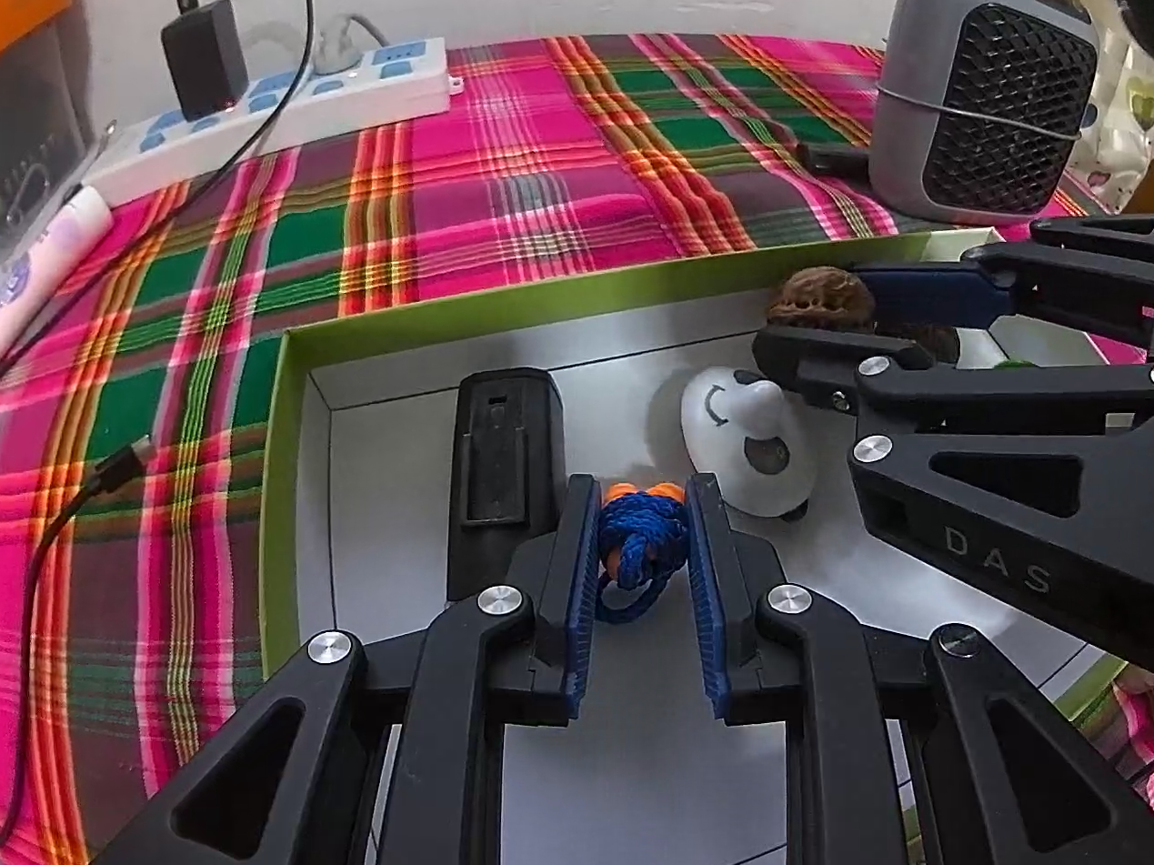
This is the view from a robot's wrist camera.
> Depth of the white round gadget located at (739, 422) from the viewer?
13.1 centimeters.
